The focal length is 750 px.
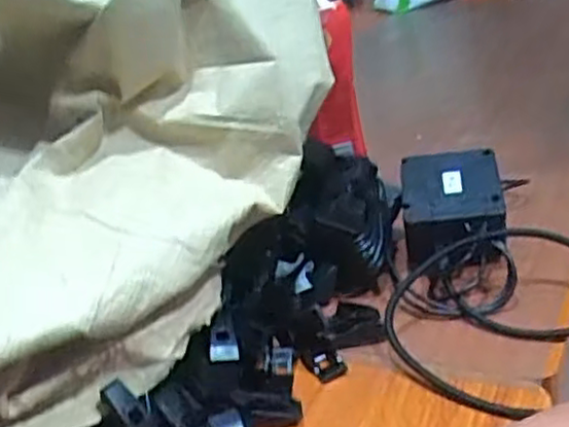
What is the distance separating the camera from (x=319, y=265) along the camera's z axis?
0.551 meters

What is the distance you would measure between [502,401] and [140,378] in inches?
8.04

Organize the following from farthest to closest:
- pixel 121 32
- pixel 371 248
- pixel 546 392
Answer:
pixel 371 248 → pixel 121 32 → pixel 546 392

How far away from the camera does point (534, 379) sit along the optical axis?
1.434 feet

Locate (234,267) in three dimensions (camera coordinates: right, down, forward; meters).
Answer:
(-0.037, 0.039, 0.538)

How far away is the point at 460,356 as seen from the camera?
0.461 metres

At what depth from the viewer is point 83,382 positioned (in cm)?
41.4

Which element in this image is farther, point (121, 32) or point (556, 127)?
point (556, 127)

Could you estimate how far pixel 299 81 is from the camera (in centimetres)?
51.3

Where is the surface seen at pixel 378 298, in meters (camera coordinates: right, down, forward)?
(0.067, 0.062, 0.541)

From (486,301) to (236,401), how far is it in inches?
7.79

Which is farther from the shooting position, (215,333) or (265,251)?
(265,251)

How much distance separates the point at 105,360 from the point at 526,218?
0.389m

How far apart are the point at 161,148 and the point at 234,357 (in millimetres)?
158

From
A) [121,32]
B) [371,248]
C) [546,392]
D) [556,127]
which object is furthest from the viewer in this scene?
[556,127]

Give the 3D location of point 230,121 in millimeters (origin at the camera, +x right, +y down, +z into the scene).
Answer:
(-36, -61, 498)

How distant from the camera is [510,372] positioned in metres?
0.442

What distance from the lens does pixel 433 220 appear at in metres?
0.540

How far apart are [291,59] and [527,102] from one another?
640 millimetres

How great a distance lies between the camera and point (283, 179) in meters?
0.506

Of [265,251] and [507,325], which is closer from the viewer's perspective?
[507,325]

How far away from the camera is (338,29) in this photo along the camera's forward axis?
73.1 cm

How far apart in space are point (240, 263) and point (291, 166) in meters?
0.089
